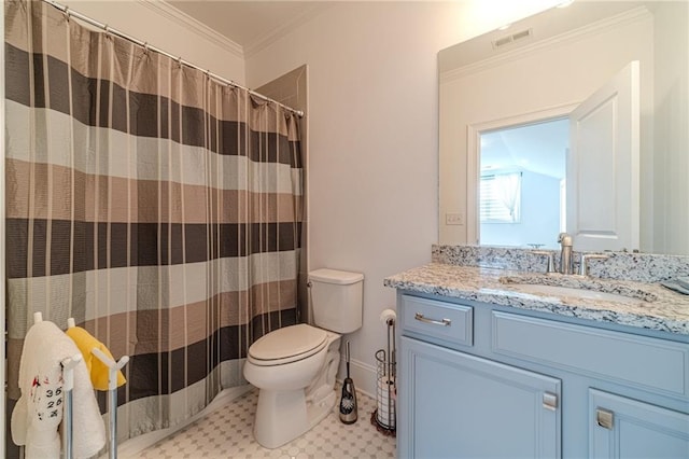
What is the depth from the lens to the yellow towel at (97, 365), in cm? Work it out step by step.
Opposite edges: (74, 326), (107, 390)
Actual span across the view ~ 20.0 cm
Span in pixels = sqrt((107 - 74)**2 + (390 - 326)**2) = 72 px
Focal length ~ 270 px
Depth = focal length * actual span / span in pixels = 270 * 20.0 / 72 = 75.0 cm
